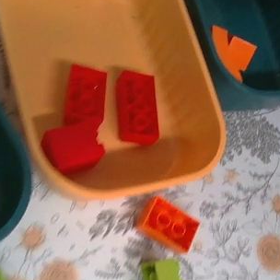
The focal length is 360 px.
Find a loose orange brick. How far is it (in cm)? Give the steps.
Position in the image: (168, 223)
Endpoints: (144, 209), (194, 241)
Size in the image = sqrt((194 - 144)^2 + (241 - 209)^2) = 59 px
True size: about 5.2 cm
Depth = focal length * true size / size in the image = 360 * 5.2 / 59 = 31.7 cm
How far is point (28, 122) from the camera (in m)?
0.24
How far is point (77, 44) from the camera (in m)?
0.34
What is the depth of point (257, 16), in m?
0.46
